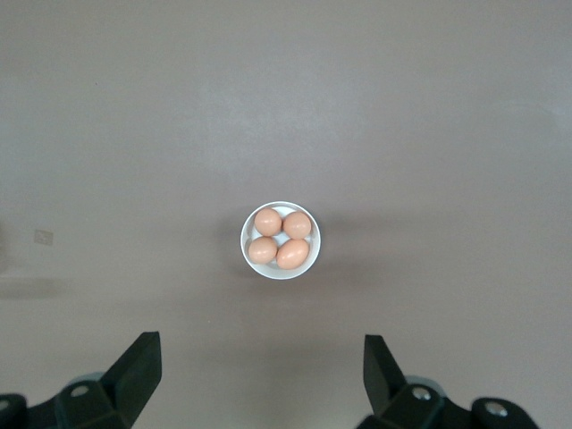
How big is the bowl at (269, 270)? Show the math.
Physical size ≈ 12.1 cm
Opposite edges: (240, 240), (320, 240)
Size in the image = 320 − 240 = 80 px
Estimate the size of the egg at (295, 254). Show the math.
Physical size ≈ 4.6 cm
Opposite edges: (277, 254), (307, 254)
Size in the image = 307 − 277 = 30 px
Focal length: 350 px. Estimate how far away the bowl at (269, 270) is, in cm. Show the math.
Depth = focal length × physical size ÷ size in the image = 350 × 12.1 ÷ 80 = 52.9 cm
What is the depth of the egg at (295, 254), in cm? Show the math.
Depth = focal length × physical size ÷ size in the image = 350 × 4.6 ÷ 30 = 53.7 cm
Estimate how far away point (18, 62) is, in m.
0.522
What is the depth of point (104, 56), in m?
0.521
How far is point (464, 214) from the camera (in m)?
0.559
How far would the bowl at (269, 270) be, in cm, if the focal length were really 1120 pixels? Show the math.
Depth = focal length × physical size ÷ size in the image = 1120 × 12.1 ÷ 80 = 169.4 cm
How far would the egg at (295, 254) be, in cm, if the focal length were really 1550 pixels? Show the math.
Depth = focal length × physical size ÷ size in the image = 1550 × 4.6 ÷ 30 = 237.7 cm
